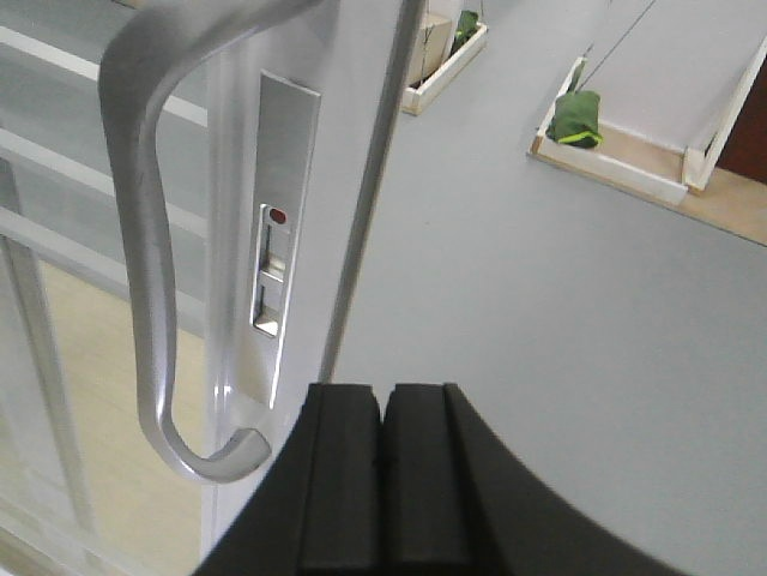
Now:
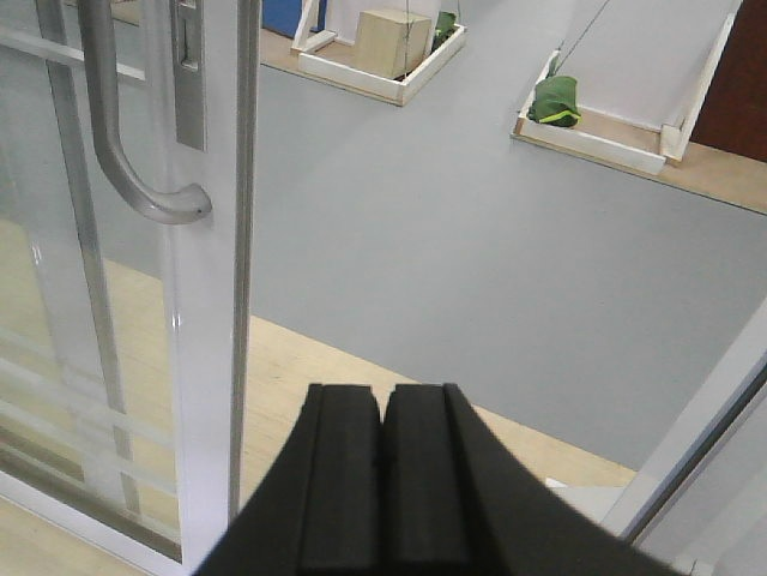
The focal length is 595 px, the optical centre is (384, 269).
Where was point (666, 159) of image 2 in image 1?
[688, 188]
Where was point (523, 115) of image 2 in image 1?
[541, 133]
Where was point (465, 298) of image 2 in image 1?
[469, 342]
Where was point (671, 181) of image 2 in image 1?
[692, 213]
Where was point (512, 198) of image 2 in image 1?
[524, 226]
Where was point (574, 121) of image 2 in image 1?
[595, 143]
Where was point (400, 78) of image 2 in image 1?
[416, 85]
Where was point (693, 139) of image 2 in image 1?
[719, 165]
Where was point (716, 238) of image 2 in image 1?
[736, 280]
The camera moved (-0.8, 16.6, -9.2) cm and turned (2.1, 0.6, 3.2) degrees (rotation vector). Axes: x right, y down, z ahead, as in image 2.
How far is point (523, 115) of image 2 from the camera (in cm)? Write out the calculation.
Match in image 1: (541, 133)
Lens distortion: small
Without the rotation = (541, 133) rotated by (-2.1, -0.6, -3.2) degrees = (526, 148)
Disparity in y = 148 - 115 = 33 px
Pixels from centre = 148 - 269 = -121 px
Depth = (focal length × move down - pixels from centre × move ahead) / disparity = (595 × 16.6 - (-121) × (-9.2)) / 33 = (9877 - 1113.2) / 33 = 8763.8 / 33 = 265.6 cm
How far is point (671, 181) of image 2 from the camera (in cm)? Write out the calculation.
Match in image 1: (692, 213)
Lens distortion: small
Without the rotation = (692, 213) rotated by (-2.1, -0.6, -3.2) degrees = (680, 218)
Disparity in y = 218 - 181 = 37 px
Pixels from centre = 218 - 269 = -51 px
Depth = (focal length × move down - pixels from centre × move ahead) / disparity = (595 × 16.6 - (-51) × (-9.2)) / 37 = (9877 - 469.2) / 37 = 9407.8 / 37 = 254.3 cm
